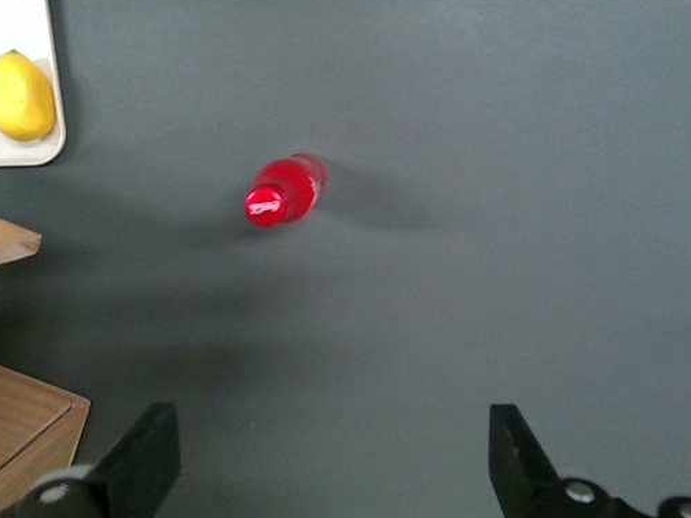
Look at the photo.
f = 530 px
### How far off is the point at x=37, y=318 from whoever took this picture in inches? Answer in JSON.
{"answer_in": 23.4}

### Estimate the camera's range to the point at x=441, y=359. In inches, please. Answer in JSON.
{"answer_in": 23.0}

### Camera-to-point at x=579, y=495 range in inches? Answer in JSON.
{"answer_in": 3.7}

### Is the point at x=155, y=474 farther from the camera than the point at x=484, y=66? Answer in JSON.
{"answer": false}

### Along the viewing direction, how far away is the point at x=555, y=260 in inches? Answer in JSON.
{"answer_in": 21.8}

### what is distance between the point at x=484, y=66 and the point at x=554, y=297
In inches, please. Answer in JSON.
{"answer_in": 9.9}

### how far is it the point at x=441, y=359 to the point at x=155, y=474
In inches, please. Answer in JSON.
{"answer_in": 18.9}

